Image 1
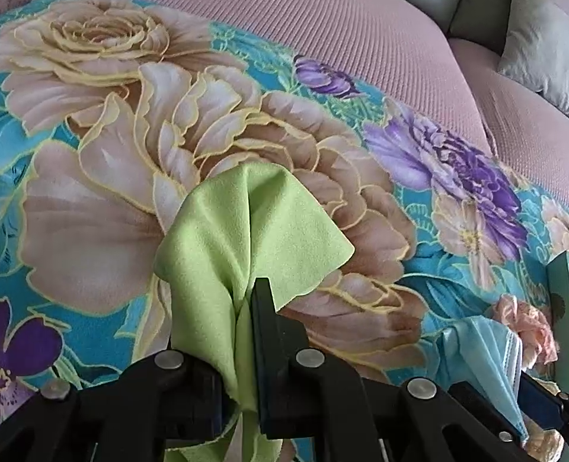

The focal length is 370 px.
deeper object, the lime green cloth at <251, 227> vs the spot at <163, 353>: the lime green cloth at <251, 227>
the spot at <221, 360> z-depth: 3.3 in
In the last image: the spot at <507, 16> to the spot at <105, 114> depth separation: 18.6 in
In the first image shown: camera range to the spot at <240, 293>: 4.2 in
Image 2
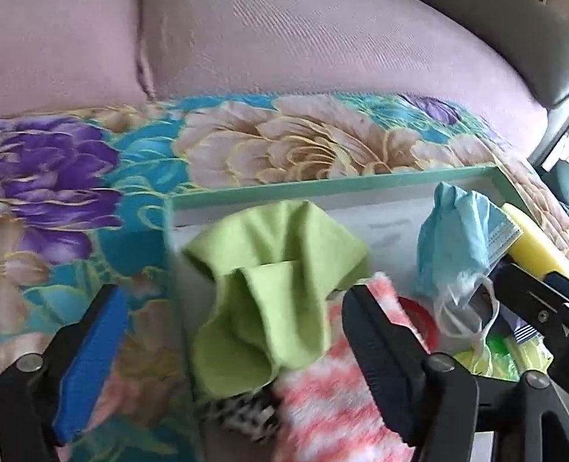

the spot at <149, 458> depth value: 5.9 in
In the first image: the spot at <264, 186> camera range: 5.0 in
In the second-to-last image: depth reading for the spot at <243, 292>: 4.2 in
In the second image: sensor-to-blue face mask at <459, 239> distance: 7.9 in
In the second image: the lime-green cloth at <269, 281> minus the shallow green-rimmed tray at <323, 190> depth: -3.4 in
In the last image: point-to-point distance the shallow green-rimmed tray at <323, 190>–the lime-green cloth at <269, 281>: 4.1 in
